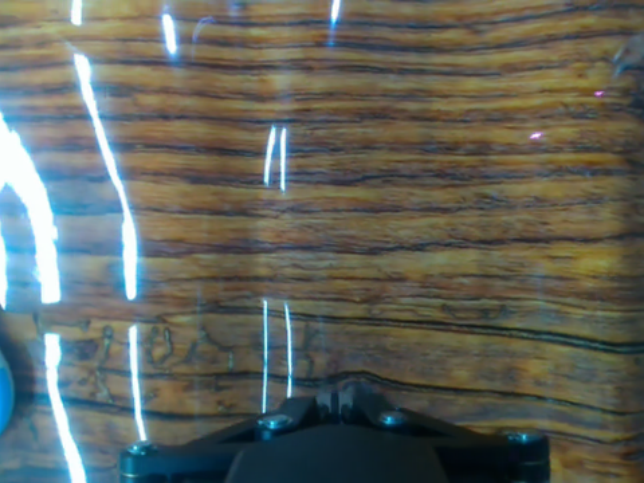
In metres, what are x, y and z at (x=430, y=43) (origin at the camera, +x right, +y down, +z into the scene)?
(0.070, -0.129, 0.392)

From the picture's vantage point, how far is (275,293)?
40.9 centimetres

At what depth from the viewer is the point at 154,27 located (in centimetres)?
40.2

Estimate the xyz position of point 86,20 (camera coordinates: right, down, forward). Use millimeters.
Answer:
(-154, -145, 405)

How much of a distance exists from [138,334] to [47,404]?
0.268 feet

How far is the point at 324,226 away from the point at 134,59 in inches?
6.50

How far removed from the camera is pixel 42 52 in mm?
409

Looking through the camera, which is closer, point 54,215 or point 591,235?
point 591,235

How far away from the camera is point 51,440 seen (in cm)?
42.9

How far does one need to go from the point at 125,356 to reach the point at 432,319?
209 millimetres

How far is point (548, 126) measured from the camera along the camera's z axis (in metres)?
0.387

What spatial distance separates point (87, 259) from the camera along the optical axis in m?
0.416

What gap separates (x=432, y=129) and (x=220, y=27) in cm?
15.4

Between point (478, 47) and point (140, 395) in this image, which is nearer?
point (478, 47)

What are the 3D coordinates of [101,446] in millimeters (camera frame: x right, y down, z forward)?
(-151, 140, 425)

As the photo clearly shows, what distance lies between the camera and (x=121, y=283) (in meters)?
0.415

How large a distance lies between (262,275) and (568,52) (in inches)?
9.67

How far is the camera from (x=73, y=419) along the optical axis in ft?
1.397

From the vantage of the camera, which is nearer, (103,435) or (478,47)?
(478,47)

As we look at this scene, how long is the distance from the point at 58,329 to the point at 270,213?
165 millimetres

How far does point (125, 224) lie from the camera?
412 mm
